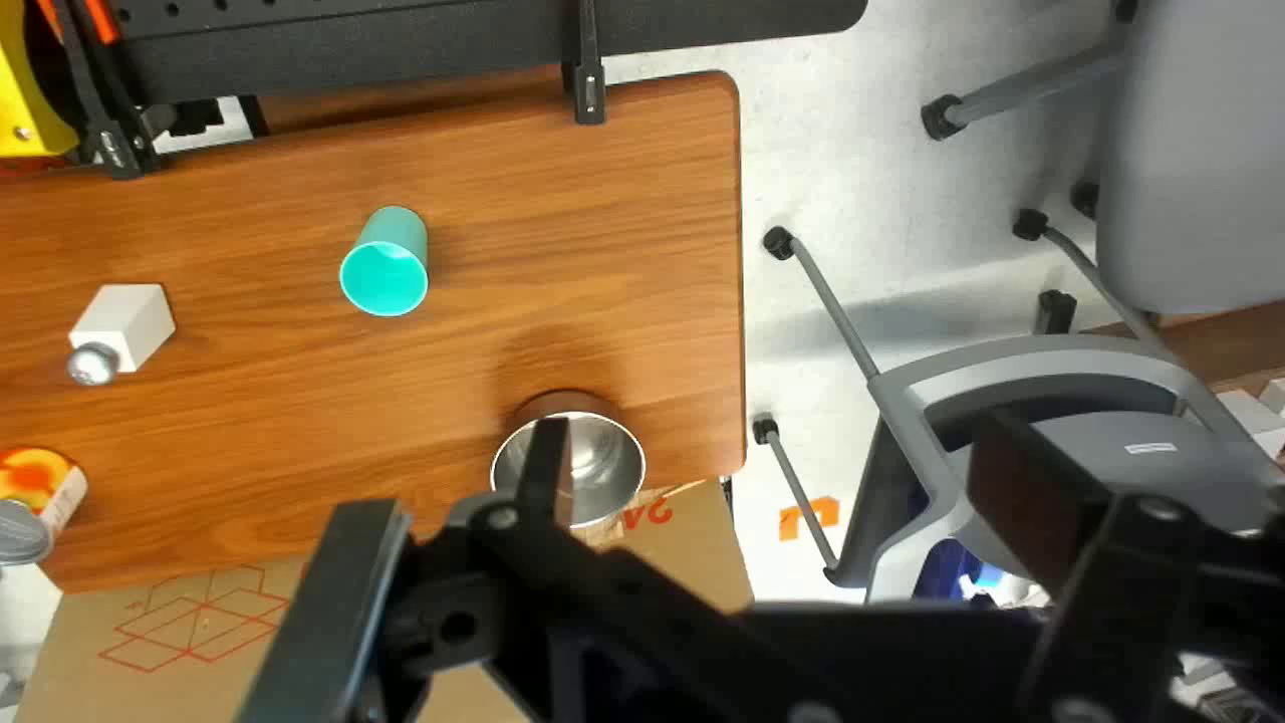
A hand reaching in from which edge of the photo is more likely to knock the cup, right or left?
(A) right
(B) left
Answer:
B
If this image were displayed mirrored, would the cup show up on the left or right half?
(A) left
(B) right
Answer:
B
